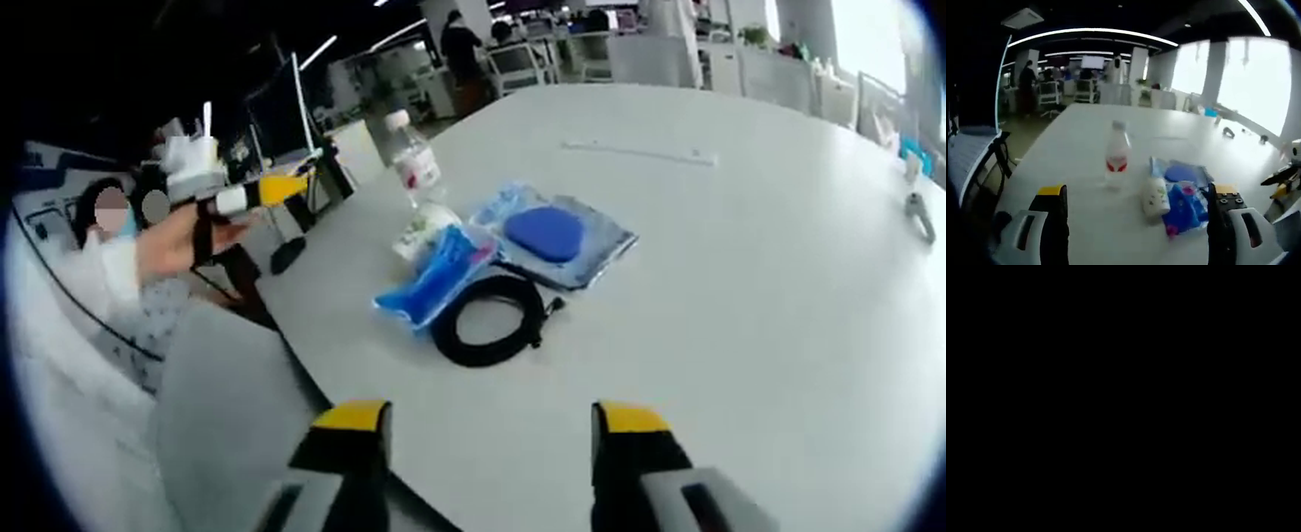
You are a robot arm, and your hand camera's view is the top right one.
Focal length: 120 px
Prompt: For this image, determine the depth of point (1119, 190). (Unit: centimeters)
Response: Roughly 29.7 cm.

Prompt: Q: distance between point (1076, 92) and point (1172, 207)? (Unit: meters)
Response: Roughly 2.832 m.

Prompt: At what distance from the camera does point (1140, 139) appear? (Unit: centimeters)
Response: Roughly 56.8 cm.

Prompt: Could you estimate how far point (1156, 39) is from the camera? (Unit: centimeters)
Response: Roughly 326.3 cm.

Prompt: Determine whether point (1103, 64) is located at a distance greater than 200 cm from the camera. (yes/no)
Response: Yes.

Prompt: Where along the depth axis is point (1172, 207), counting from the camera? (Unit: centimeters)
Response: Roughly 22.8 cm.

